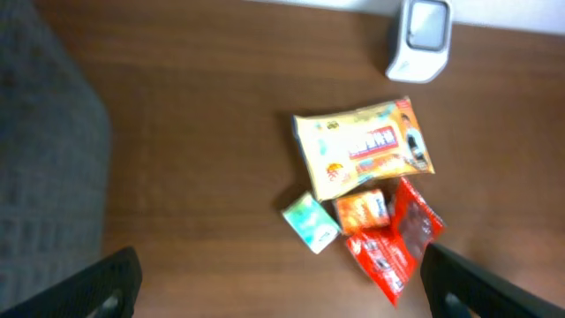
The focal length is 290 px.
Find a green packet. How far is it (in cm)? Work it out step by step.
Pixel: (314, 225)
Opposite edges: (294, 202), (329, 243)
Span in the image = sqrt((329 - 294)^2 + (243 - 202)^2) = 54 px
True span: about 7.9 cm
Depth = focal length * true span / span in the image = 290 * 7.9 / 54 = 42.4 cm
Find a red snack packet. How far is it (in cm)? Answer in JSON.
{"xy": [387, 248], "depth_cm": 40.4}
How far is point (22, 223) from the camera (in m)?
0.211
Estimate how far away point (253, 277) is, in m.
0.417
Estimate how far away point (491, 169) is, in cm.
51.8
